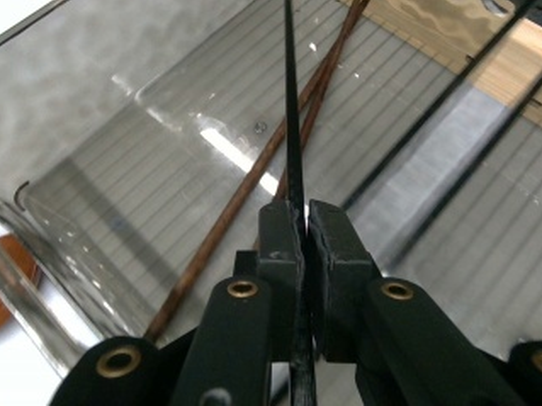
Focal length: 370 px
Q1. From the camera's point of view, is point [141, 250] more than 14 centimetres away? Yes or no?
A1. Yes

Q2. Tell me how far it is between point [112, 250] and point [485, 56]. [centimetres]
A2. Around 25.1 centimetres

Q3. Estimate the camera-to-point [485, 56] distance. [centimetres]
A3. Around 23.2 centimetres

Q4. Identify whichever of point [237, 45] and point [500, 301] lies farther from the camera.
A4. Point [237, 45]

